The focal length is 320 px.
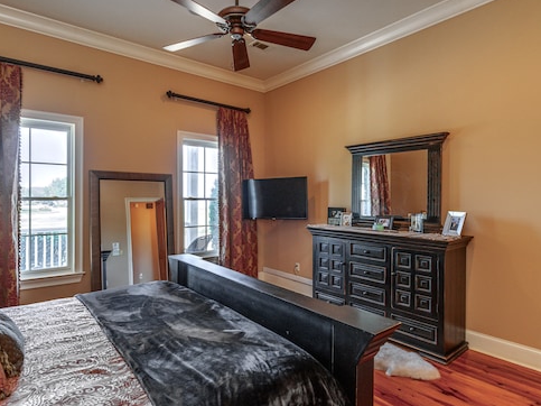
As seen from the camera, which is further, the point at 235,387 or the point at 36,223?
the point at 36,223

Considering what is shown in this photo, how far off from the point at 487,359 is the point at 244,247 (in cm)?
303

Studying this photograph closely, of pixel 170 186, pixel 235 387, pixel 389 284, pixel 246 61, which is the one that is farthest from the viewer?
pixel 170 186

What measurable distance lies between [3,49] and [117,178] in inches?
64.5

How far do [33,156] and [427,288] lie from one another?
413cm

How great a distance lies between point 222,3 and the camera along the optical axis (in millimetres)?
3079

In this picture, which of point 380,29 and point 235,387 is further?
point 380,29

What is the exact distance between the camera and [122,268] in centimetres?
364

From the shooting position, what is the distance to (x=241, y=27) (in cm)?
243

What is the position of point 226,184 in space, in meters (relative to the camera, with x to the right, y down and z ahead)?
(-0.65, -0.26, 4.62)

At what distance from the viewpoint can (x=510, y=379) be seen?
268cm

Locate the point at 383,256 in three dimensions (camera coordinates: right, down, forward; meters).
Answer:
(1.12, 0.54, 3.32)

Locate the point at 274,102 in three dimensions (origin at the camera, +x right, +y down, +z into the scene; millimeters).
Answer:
(50, -1592, 5154)

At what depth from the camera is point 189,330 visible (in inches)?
67.2

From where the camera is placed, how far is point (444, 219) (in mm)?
3363

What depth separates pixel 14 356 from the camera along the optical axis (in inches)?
51.1

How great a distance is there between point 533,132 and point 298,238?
2.81 m

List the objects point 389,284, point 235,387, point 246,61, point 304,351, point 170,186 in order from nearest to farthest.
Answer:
point 235,387 → point 304,351 → point 246,61 → point 389,284 → point 170,186

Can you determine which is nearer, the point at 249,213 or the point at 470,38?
the point at 470,38

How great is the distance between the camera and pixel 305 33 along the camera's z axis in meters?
3.70

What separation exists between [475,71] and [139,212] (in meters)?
3.82

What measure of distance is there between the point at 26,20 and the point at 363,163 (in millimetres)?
3949

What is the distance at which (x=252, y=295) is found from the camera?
1996 mm
